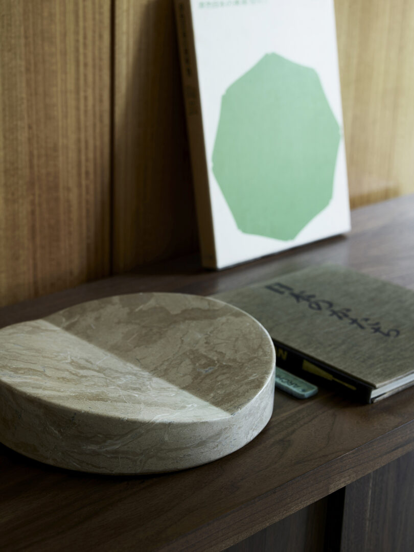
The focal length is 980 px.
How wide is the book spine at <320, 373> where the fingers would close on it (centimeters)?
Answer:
2.2 cm.
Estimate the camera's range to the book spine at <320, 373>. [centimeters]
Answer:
97.0 cm.
